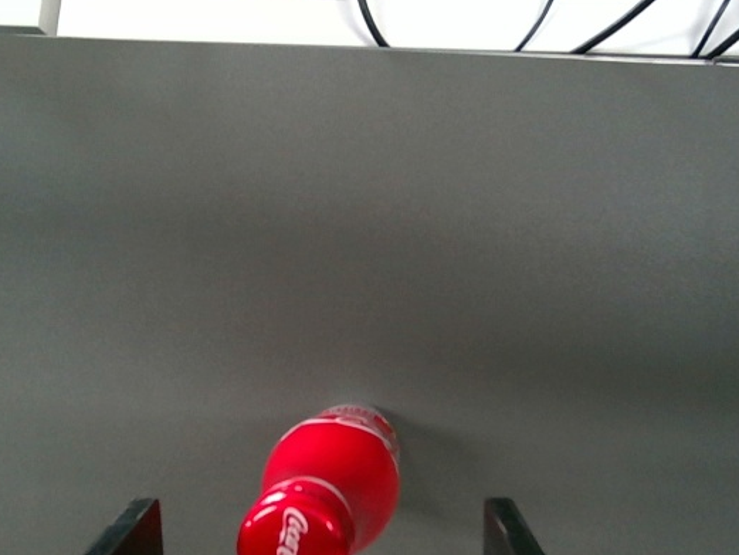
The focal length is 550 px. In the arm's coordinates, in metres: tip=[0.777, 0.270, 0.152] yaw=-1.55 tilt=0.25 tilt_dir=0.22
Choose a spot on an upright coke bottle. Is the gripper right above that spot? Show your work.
Upright coke bottle: at (318, 515)
Where the gripper would land: (317, 507)
Offset right in the picture ~ 0.002 m
Offset up in the picture ~ 0.001 m
Picture right, in the arm's axes = (cos(yaw), sin(yaw)) = (cos(-1.55), sin(-1.55)) = (0.021, -1.000)
Picture up, in the arm's axes = (-sin(yaw), cos(yaw)) = (1.000, 0.021)
Move = offset right * picture right + offset up * picture up = 0.002 * (0.021, -1.000) + 0.001 * (1.000, 0.021) = (0.001, -0.002) m
Goal = tip + move = (0.777, 0.270) + (0.001, -0.002) = (0.778, 0.268) m
Length of the move = sqrt(0.001**2 + (-0.002)**2) = 0.002 m
Lined up (within 0.02 m)? 0.002 < 0.02, so yes
